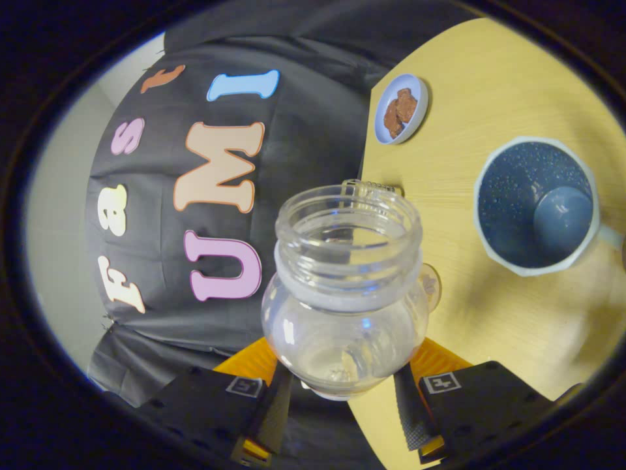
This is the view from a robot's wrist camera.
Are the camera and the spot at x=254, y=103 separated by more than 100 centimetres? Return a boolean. False
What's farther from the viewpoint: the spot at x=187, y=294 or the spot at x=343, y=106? The spot at x=187, y=294.
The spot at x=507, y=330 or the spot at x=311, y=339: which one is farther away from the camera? The spot at x=507, y=330.
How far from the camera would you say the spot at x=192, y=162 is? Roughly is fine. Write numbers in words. Sixty-two centimetres.
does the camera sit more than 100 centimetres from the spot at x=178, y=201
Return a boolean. False
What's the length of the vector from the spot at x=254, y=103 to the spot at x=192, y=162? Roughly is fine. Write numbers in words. Thirty-one centimetres.
